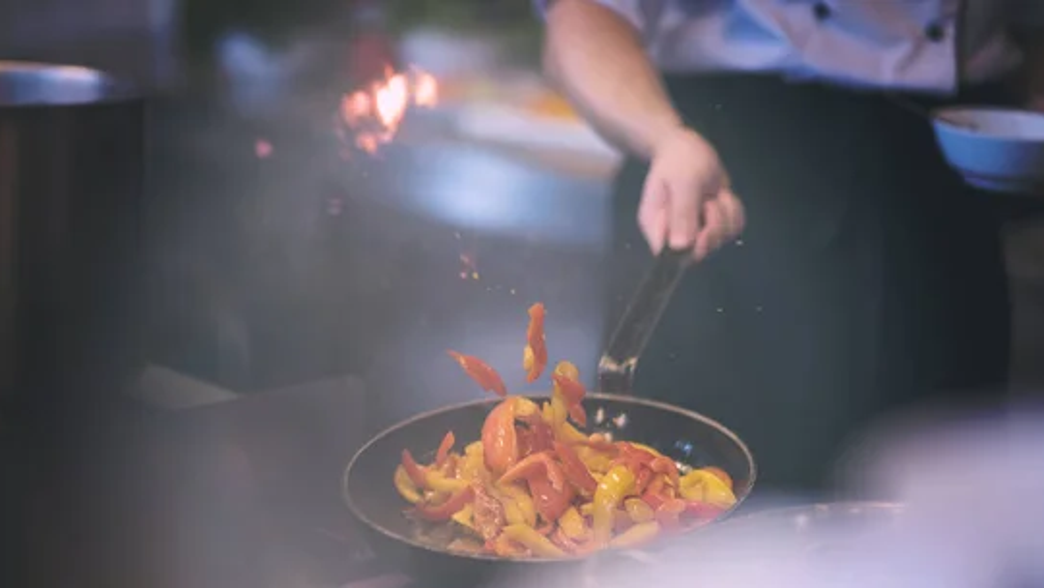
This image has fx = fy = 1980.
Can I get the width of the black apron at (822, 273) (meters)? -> 0.422
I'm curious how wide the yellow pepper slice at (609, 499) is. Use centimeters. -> 1.7
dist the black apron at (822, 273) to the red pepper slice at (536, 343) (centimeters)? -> 78.1
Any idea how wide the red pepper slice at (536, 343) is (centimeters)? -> 1.6
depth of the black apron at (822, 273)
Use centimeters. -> 209.3
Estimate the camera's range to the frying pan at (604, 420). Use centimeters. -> 139.6
